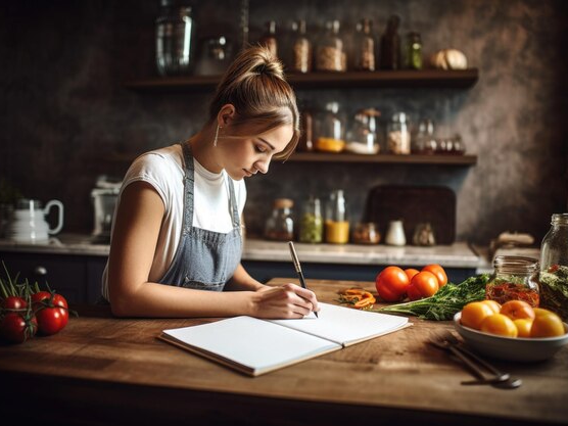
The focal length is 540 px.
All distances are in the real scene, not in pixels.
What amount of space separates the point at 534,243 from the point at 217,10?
2.61 meters

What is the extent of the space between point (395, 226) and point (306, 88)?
1.10 m

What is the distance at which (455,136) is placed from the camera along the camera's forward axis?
3258 mm

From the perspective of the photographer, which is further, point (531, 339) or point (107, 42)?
point (107, 42)

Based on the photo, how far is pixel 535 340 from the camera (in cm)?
108

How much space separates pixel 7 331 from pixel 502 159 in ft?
9.95

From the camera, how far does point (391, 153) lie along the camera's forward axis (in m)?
3.29

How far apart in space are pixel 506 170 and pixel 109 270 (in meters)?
2.72

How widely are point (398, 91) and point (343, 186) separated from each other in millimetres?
717

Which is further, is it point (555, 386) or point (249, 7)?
point (249, 7)

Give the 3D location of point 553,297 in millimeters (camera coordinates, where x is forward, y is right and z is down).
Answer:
(1459, 733, 231)

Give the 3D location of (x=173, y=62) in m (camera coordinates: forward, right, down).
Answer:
(3.62, -0.74, -1.00)

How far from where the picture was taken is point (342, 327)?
1353 mm

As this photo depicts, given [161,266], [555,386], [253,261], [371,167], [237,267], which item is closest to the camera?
[555,386]

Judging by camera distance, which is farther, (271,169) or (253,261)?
(271,169)

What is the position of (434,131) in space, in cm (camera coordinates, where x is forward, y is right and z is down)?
(345, 97, -52)

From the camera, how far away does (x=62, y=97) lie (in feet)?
13.3

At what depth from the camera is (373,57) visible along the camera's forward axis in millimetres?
3316

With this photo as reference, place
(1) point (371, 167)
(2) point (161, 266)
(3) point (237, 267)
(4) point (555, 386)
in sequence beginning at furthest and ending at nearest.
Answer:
1. (1) point (371, 167)
2. (3) point (237, 267)
3. (2) point (161, 266)
4. (4) point (555, 386)

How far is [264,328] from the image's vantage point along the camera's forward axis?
1.34 metres

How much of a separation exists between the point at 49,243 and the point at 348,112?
80.2 inches

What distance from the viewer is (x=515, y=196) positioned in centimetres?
341

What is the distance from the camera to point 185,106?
3847 millimetres
